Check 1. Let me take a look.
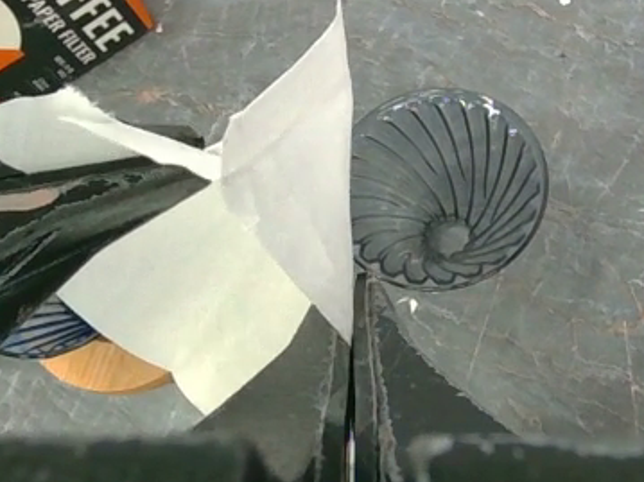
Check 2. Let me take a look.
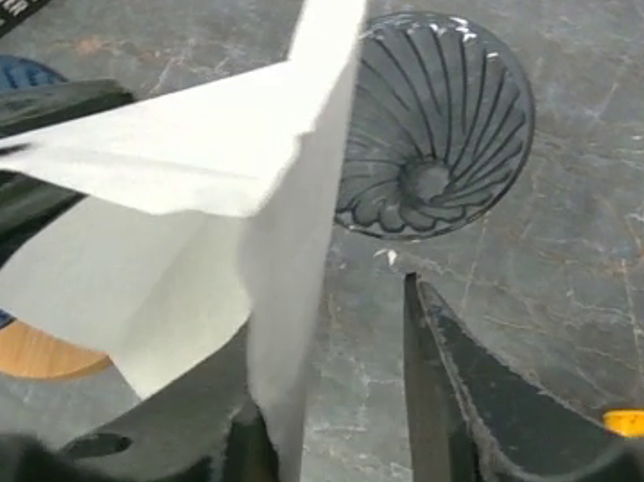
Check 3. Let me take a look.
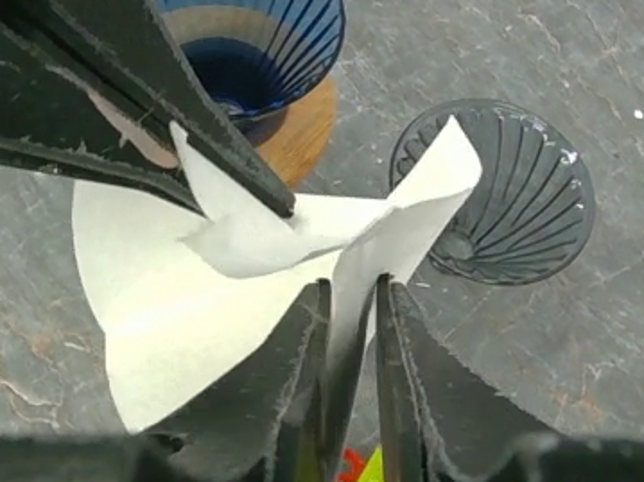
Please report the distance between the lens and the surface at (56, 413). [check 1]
48.2 centimetres
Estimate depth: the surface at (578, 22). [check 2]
41.9 centimetres
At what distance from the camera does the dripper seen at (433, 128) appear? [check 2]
39.3 centimetres
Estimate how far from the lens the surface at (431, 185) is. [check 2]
40.9 centimetres
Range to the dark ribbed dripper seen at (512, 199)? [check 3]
44.0 centimetres
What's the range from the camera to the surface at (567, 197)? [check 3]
41.1 centimetres
